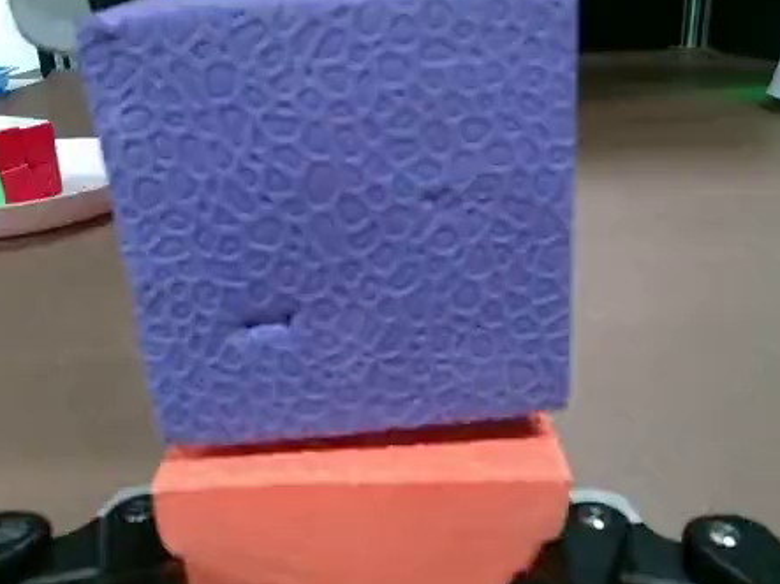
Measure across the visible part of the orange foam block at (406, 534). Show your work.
Actual size ~ 5.3 cm
Edges: (180, 558), (562, 519)
Size in the image = sqrt((562 - 180)**2 + (558 - 519)**2) = 384 px
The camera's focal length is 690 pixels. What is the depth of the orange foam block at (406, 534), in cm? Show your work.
Depth = focal length * actual size / size in the image = 690 * 5.3 / 384 = 9.5 cm
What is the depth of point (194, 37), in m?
0.075
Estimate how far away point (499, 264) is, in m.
0.087
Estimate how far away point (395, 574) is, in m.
0.094
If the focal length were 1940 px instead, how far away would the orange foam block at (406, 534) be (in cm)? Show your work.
Depth = focal length * actual size / size in the image = 1940 * 5.3 / 384 = 26.8 cm
